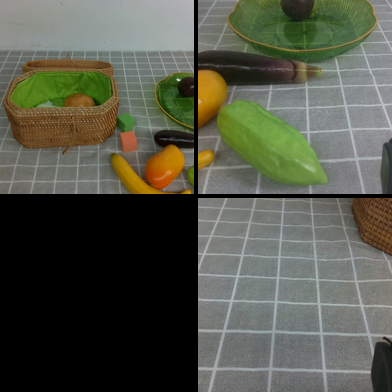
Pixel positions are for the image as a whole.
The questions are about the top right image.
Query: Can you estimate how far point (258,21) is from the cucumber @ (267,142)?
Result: About 12.0in.
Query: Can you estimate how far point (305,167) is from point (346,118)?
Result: About 4.0in.
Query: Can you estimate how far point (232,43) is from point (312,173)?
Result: About 11.8in.
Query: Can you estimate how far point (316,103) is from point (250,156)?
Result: About 4.7in.
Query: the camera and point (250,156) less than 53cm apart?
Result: Yes.
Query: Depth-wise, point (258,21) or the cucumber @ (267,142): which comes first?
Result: The cucumber @ (267,142).
